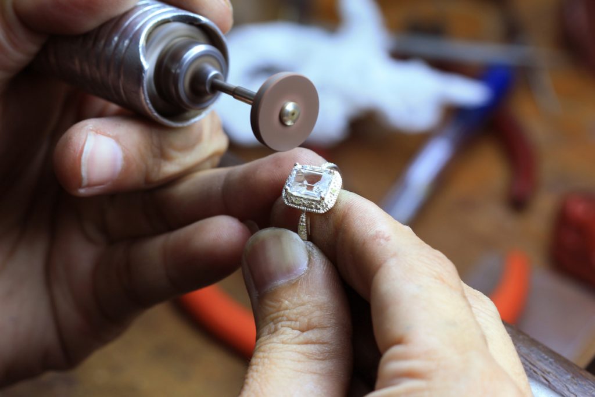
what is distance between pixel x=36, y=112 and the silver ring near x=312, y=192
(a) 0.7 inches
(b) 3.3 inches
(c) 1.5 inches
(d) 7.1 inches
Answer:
b
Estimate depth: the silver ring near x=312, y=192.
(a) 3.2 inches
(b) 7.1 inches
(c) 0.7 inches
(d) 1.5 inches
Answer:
b
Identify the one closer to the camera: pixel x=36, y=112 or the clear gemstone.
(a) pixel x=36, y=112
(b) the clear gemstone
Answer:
b
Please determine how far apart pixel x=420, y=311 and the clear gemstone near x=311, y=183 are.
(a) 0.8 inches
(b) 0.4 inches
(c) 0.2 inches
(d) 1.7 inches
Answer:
d
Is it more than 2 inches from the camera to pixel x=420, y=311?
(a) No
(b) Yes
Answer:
b
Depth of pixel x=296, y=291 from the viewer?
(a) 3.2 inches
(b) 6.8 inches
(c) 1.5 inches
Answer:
b
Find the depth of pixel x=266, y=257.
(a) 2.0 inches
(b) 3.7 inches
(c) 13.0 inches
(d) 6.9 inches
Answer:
d
